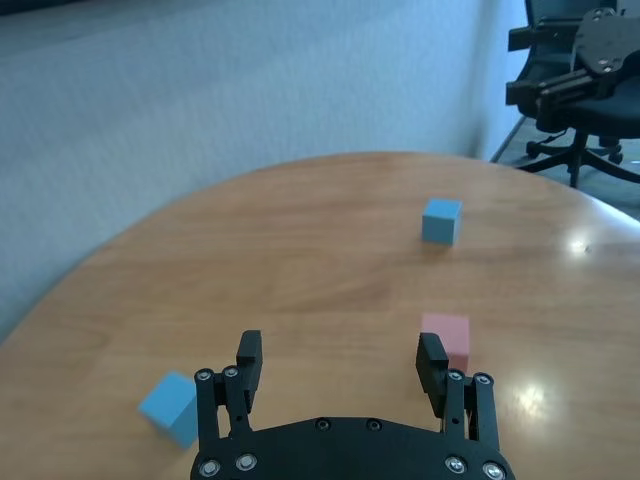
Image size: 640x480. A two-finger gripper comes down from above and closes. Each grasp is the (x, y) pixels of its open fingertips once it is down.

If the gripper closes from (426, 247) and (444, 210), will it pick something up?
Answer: Yes

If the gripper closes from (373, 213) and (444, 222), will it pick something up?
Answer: No

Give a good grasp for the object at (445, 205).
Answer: [[415, 224], [470, 233]]

